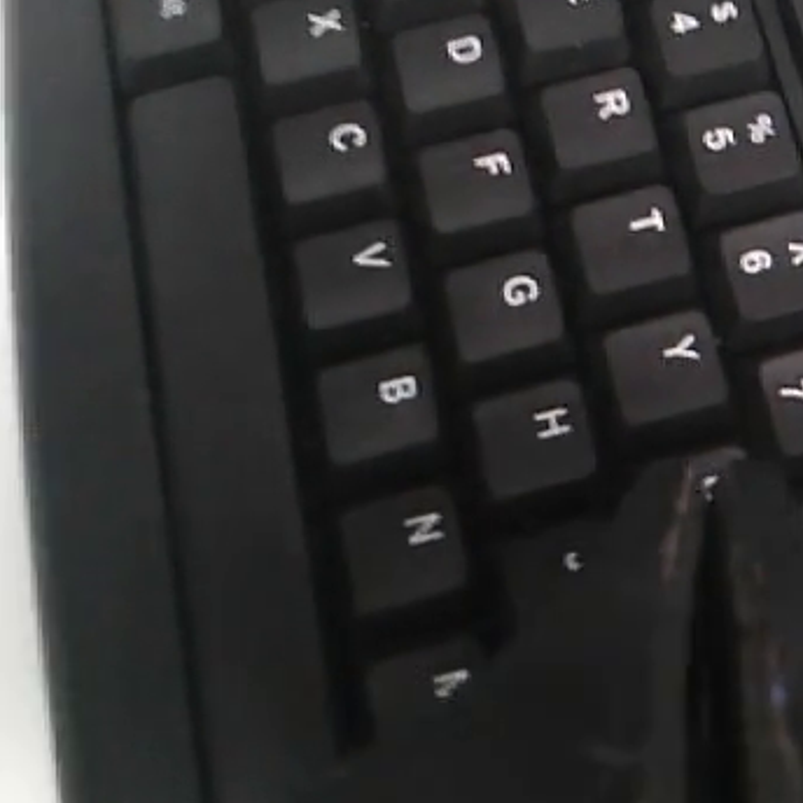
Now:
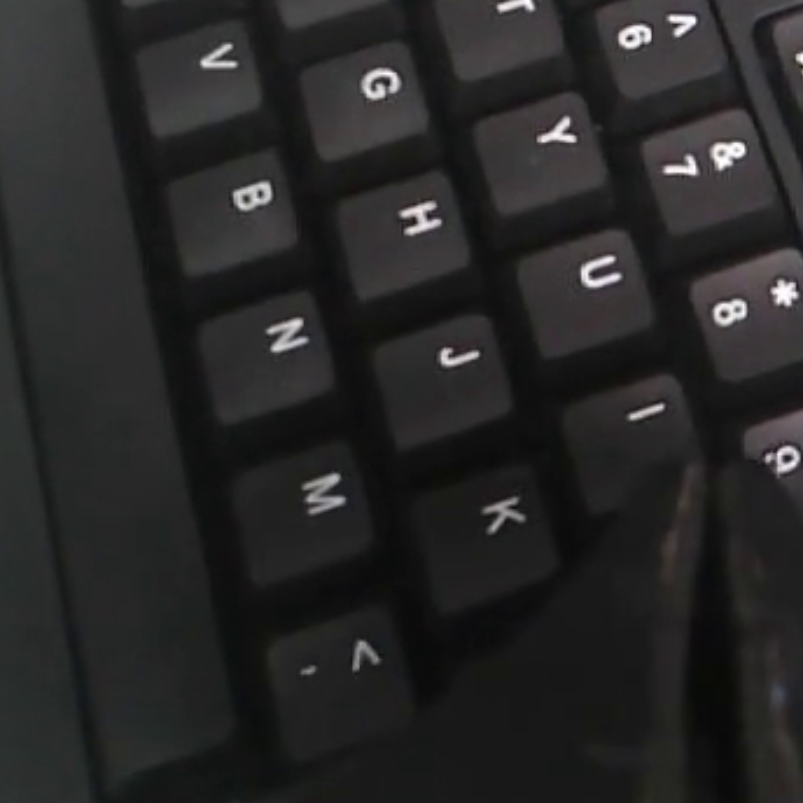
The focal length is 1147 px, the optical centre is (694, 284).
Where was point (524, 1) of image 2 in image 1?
[655, 221]
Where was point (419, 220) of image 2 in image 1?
[548, 424]
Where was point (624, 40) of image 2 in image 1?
[746, 264]
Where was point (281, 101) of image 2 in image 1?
[424, 299]
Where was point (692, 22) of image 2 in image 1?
out of view
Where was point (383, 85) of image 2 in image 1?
[521, 291]
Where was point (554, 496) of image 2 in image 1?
hidden
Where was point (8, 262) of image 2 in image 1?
[160, 438]
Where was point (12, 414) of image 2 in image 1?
[154, 586]
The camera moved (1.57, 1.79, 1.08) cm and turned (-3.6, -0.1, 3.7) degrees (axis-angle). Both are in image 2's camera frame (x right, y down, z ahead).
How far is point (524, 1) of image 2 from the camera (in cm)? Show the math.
Match in image 1: (655, 221)
Lens distortion: small
Corrected for the turn = (655, 221) rotated by (3.6, 0.1, -3.7) degrees = (650, 151)
Disparity in y = 151 - 1 = 150 px
Pixels from centre = 151 - 284 = -133 px
Depth = (focal length * move down - pixels from centre * move ahead) / disparity = (1147 * 1.79 - (-133) * 1.08) / 150 = (2053.13 - (-143.64)) / 150 = 2196.77 / 150 = 14.6 cm
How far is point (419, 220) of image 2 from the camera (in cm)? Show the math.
Match in image 1: (548, 424)
Lens distortion: small
Corrected for the turn = (548, 424) rotated by (3.6, 0.1, -3.7) degrees = (558, 360)
Disparity in y = 360 - 220 = 140 px
Pixels from centre = 360 - 284 = 76 px
Depth = (focal length * move down - pixels from centre * move ahead) / disparity = (1147 * 1.79 - 76 * 1.08) / 140 = (2053.13 - 82.08) / 140 = 1971.05 / 140 = 14.1 cm
